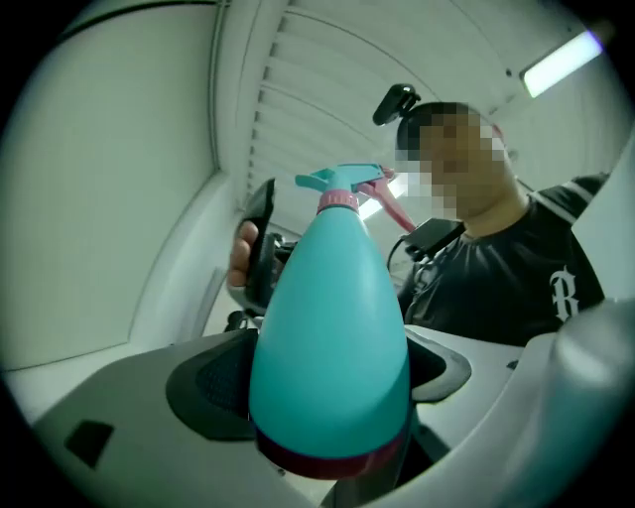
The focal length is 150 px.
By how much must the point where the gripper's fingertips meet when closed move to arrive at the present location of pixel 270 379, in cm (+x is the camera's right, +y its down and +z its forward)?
(-3.5, 1.1, -4.8)

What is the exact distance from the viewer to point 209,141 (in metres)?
1.112

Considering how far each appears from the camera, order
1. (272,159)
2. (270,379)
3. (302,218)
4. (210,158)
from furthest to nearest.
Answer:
(302,218) → (272,159) → (210,158) → (270,379)

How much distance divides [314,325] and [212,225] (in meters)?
2.331

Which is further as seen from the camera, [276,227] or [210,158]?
[276,227]

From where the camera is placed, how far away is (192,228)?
1324mm

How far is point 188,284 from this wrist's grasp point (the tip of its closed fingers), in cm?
239.0

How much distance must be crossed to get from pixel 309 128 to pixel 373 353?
5.991 ft

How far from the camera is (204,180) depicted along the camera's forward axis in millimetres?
1419

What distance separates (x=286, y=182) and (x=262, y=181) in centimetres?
40.3

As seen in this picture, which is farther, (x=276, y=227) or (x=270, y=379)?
(x=276, y=227)

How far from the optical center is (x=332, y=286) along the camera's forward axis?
79mm

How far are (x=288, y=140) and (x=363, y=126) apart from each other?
83.4 cm

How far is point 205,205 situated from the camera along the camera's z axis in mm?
1433

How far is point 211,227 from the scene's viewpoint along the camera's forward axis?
1782 mm

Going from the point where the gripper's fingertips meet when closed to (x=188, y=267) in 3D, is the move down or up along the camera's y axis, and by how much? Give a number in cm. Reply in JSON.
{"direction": "down", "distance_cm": 11.0}

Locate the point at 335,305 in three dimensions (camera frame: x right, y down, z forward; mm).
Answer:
(7, 26, 73)

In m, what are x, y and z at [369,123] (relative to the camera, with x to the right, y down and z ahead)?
(0.439, -1.230, 1.117)

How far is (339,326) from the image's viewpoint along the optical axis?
0.067 m

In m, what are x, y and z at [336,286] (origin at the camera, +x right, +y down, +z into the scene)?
(0.008, 0.017, 0.079)

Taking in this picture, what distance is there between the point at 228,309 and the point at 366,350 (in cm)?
221.1

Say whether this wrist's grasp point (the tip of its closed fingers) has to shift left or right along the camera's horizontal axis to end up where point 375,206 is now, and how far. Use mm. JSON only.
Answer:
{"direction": "right", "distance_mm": 579}

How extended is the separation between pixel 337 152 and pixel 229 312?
236.9cm

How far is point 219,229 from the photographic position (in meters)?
2.094

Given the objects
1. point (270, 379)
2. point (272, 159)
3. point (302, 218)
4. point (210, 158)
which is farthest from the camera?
point (302, 218)

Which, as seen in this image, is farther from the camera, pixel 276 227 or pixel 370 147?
pixel 276 227

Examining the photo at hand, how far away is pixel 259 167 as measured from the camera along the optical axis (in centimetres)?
184.1
